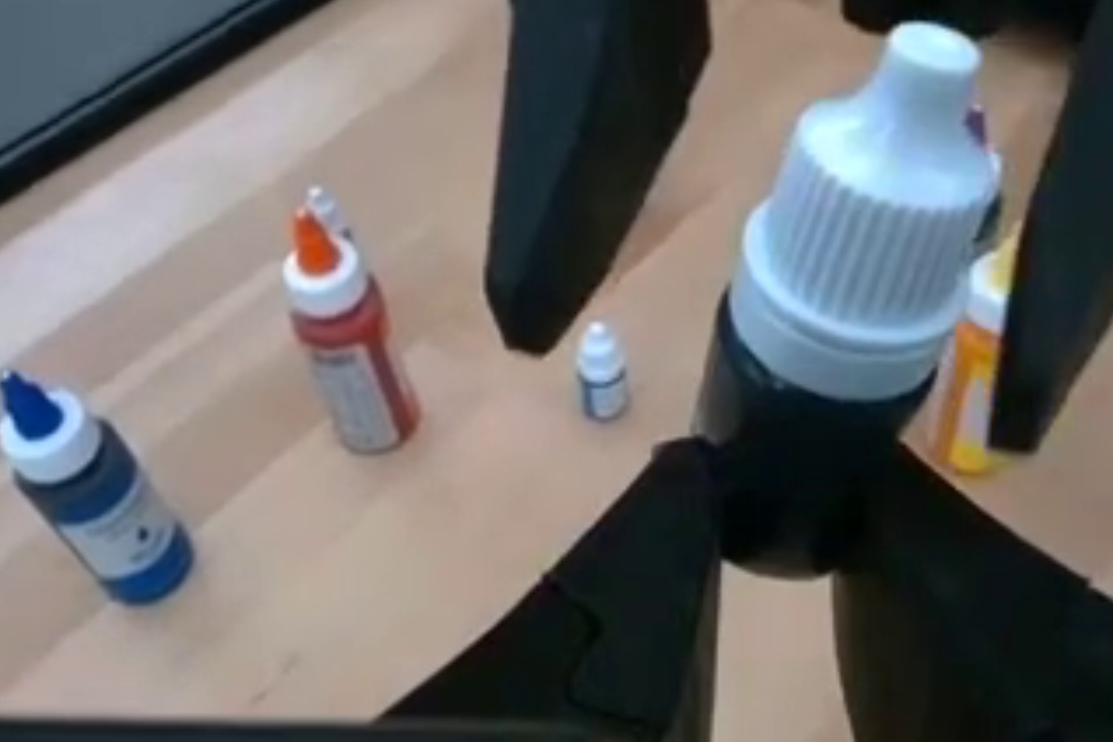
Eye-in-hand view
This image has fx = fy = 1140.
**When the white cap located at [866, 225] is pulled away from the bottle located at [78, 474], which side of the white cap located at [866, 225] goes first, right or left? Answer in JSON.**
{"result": "right"}

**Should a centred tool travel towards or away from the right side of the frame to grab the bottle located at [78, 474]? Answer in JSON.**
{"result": "away from"}

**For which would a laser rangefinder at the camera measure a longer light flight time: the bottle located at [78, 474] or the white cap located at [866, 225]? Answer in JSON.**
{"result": "the bottle"}

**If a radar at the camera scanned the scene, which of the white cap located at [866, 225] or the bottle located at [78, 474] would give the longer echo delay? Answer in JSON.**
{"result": "the bottle"}

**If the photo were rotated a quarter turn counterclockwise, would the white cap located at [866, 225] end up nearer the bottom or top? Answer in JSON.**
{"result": "top"}

